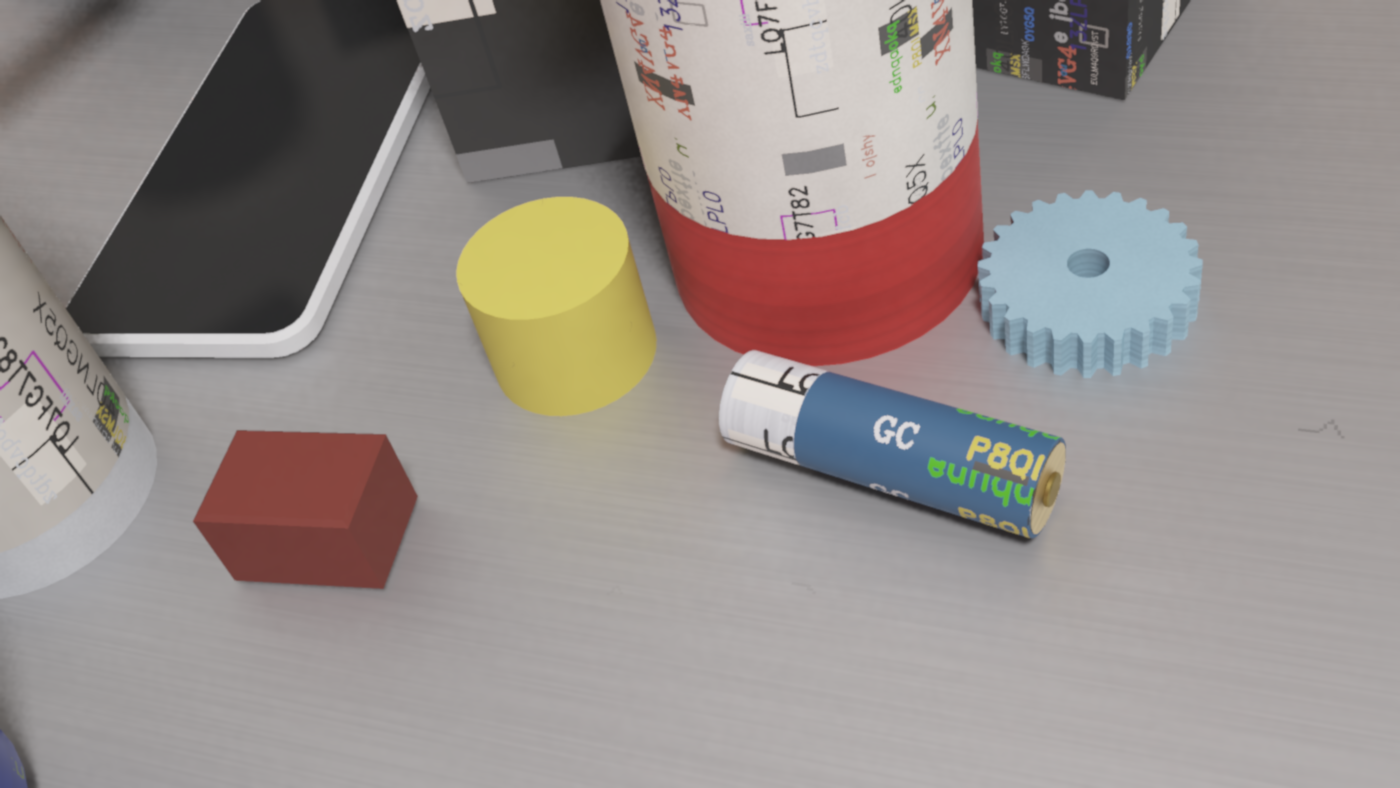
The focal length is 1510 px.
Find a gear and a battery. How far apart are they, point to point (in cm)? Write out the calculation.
Gear: pixel (1090, 283), depth ≈ 33.4 cm
Battery: pixel (894, 442), depth ≈ 30.5 cm
Offset in the image plane ≈ 5.8 cm
Depth offset = 33.4 - 30.5 = 2.9 cm
Straight-line distance = √(offset in the image plane² + depth offset²) = √(5.8² + 2.9²) = 6.5 cm
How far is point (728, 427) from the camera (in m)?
0.32
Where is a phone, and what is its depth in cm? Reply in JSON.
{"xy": [259, 188], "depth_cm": 41.8}
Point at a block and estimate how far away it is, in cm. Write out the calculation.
Position in the image: (308, 508)
Opposite edges: (202, 501), (411, 513)
Size in the image = √((411 - 202)² + (513 - 501)²) = 209 px
True size ≈ 4.4 cm
Distance from the camera = focal length × true size / size in the image = 1510 × 4.4 / 209 = 31.8 cm
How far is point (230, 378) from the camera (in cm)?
38.1
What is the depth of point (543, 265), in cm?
33.9
